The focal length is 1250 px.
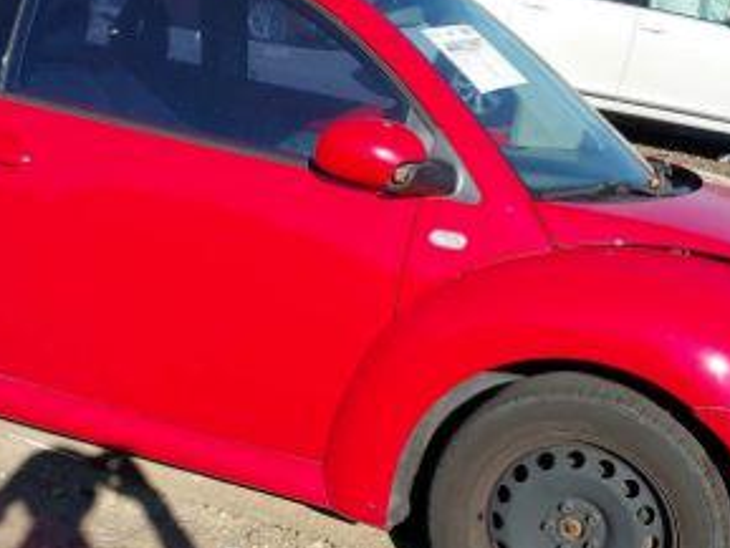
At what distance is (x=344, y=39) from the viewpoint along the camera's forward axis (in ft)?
10.7

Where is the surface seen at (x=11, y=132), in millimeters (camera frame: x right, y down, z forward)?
(-962, -385, 3368)

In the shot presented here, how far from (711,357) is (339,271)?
90 cm

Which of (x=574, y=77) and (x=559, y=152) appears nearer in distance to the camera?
(x=559, y=152)

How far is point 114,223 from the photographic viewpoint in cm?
326

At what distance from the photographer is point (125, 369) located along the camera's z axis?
11.0 ft

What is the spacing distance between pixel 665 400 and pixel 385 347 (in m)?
0.67

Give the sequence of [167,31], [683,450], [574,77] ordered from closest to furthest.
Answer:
1. [683,450]
2. [167,31]
3. [574,77]

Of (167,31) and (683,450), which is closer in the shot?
(683,450)

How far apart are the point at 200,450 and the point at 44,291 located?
61 centimetres

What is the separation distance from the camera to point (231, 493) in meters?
3.82

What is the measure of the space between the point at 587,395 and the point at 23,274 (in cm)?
153

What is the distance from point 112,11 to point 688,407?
1847 mm

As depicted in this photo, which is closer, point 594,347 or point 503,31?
point 594,347

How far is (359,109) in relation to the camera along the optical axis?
10.6 feet

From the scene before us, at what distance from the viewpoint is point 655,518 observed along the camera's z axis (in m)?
3.00

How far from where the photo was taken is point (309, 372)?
3179mm

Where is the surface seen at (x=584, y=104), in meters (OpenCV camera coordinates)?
(0.69, -0.53, 3.98)

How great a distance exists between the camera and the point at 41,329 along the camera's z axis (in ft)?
11.2

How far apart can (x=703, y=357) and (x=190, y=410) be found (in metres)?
1.31

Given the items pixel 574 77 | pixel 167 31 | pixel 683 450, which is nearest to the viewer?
pixel 683 450

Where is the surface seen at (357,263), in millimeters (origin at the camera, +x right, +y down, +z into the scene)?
(-20, -25, 3098)

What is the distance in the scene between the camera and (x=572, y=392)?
117 inches
